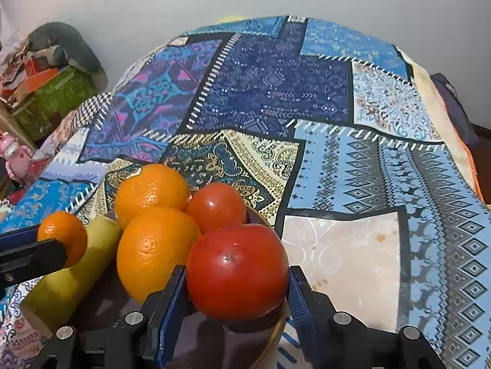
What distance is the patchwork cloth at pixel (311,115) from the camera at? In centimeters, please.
26.0

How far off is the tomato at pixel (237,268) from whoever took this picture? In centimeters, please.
9.4

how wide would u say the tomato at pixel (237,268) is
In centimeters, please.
4.5

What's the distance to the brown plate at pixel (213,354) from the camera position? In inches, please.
5.0

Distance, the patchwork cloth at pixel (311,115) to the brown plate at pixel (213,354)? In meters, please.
0.261

